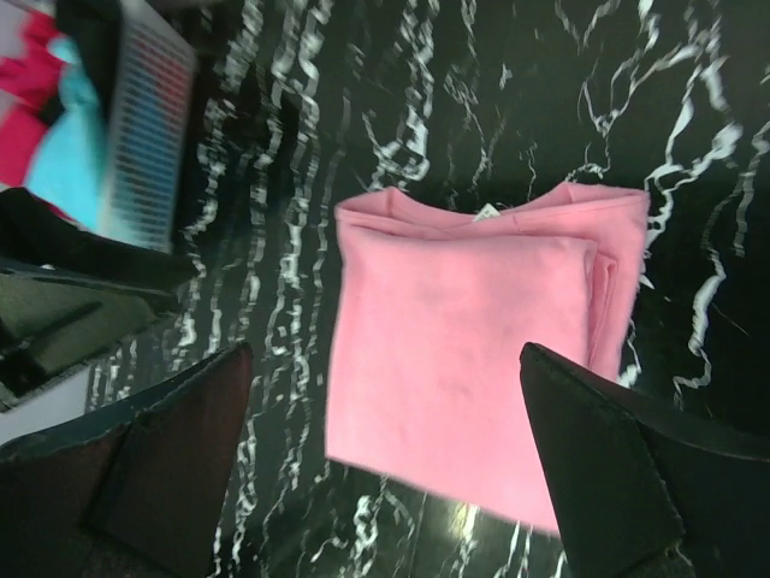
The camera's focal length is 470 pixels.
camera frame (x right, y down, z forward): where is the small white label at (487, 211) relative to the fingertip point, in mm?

77, -83, 211

